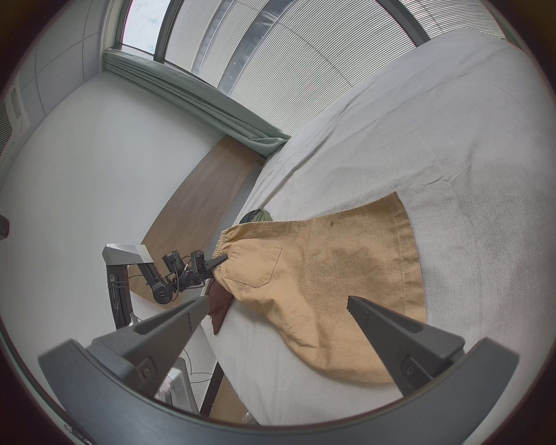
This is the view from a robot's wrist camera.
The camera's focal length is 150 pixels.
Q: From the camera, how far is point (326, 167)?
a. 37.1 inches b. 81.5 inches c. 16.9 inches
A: c.
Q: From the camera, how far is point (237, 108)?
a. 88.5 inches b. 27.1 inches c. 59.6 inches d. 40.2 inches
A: d.
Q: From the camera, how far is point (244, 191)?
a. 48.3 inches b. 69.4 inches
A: a.
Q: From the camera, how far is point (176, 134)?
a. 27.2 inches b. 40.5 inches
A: b.
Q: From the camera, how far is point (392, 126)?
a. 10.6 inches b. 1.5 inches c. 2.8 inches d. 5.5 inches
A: a.
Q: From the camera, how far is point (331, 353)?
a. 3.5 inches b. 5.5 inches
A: b.
